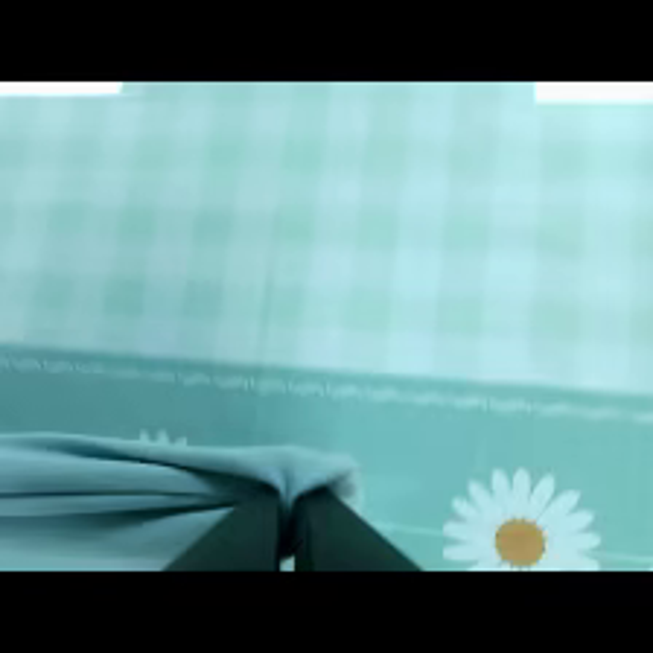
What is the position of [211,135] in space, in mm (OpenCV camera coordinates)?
(-73, -230, 670)

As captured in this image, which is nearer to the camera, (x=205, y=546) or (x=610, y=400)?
(x=205, y=546)

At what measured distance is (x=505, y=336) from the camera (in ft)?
1.904

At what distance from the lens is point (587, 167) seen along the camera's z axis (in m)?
0.603

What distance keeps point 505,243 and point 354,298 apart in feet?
0.470

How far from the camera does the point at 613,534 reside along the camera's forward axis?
528 millimetres

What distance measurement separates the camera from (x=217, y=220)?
0.651 metres

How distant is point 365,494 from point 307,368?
0.122m

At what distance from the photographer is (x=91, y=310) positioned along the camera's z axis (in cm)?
65.3

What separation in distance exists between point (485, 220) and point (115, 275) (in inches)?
13.95

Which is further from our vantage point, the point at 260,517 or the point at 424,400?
the point at 424,400

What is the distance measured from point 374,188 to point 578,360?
24.0 centimetres

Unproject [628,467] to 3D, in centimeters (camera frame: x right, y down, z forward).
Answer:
(27.6, 8.3, 53.8)

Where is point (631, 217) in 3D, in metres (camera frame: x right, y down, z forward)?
(0.303, -0.129, 0.586)

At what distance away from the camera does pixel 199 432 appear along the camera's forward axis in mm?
609

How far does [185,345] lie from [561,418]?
0.337 meters

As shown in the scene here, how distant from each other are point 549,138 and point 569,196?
0.060 metres

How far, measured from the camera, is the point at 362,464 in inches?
22.79

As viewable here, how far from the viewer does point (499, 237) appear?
1.972 feet

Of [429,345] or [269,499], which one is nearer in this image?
[269,499]

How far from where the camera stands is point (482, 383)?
57.5 centimetres
